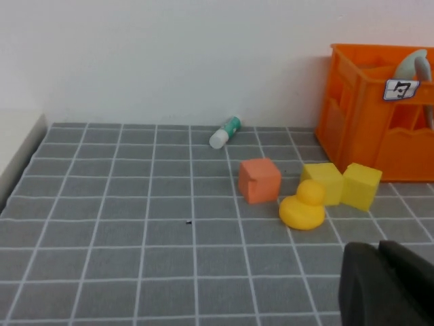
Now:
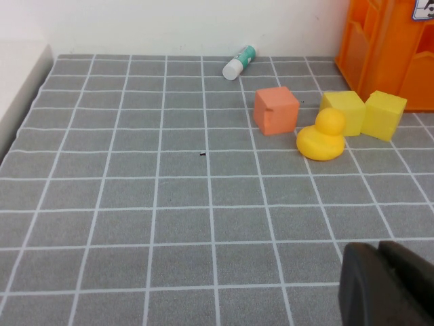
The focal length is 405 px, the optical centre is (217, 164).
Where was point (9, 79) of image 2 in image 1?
[2, 148]
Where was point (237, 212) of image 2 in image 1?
[221, 283]
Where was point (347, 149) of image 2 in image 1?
[327, 219]
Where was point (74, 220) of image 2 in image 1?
[59, 292]
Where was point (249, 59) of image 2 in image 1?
[234, 129]
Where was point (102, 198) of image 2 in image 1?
[88, 269]
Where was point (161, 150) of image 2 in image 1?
[148, 218]
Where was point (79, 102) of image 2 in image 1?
[70, 170]
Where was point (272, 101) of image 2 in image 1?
[255, 172]
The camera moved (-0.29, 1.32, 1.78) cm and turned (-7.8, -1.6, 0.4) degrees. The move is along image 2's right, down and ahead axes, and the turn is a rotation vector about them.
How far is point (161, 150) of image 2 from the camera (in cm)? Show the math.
Match in image 1: (148, 218)
Lens distortion: small
With the camera's turn undone = (148, 218) rotated by (7.8, 1.6, -0.4) degrees = (160, 163)
Shift in y = 163 - 150 = 13 px
Pixels from centre = 163 - 164 = -1 px
Depth = (focal length * move down - pixels from centre * move ahead) / shift = (405 * 1.32 - (-1) * 1.78) / 13 = (534.6 - (-1.78)) / 13 = 536.38 / 13 = 41.3 cm
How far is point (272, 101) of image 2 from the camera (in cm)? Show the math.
Match in image 1: (255, 172)
Lens distortion: small
With the camera's turn undone = (255, 172) rotated by (7.8, 1.6, -0.4) degrees = (267, 116)
Shift in y = 116 - 101 = 15 px
Pixels from centre = 116 - 164 = -48 px
Depth = (focal length * move down - pixels from centre * move ahead) / shift = (405 * 1.32 - (-48) * 1.78) / 15 = (534.6 - (-85.44)) / 15 = 620.04 / 15 = 41.3 cm
